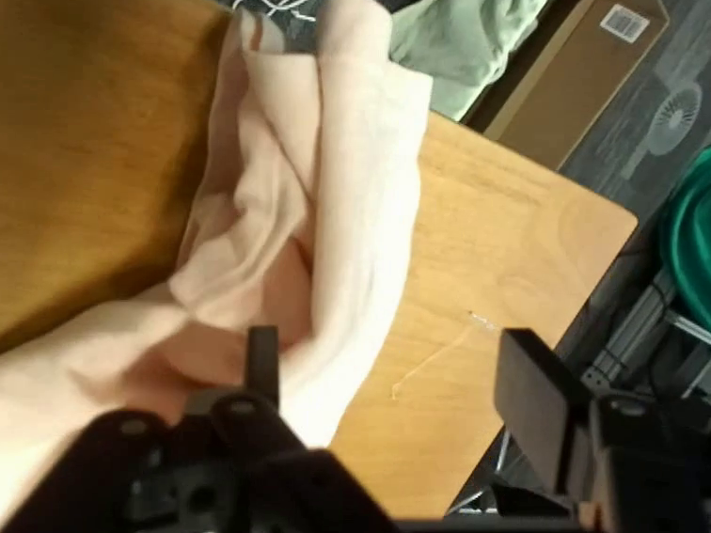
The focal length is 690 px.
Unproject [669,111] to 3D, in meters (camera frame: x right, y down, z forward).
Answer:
(0.800, -0.401, 1.908)

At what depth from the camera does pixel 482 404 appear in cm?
44.9

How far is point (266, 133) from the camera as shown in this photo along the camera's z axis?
0.723 ft

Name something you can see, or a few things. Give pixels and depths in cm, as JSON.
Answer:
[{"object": "open box", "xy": [588, 71], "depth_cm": 125.1}]

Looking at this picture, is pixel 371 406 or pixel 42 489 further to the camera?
pixel 371 406

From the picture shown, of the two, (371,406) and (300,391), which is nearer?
(300,391)

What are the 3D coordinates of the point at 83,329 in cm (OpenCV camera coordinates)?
(-9.5, 2.2, 23.2)

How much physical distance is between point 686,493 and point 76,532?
82mm

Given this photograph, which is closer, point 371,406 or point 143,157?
point 143,157

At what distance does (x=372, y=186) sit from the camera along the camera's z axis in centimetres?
22.8

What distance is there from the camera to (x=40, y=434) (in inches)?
9.07

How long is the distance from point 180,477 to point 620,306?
7.664 ft

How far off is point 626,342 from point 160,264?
2.375 meters

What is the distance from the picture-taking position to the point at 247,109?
0.722ft

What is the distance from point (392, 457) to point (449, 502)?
0.101 m

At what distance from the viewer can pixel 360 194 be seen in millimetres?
225

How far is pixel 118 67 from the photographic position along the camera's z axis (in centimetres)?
20.4

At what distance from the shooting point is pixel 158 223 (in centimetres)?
24.1
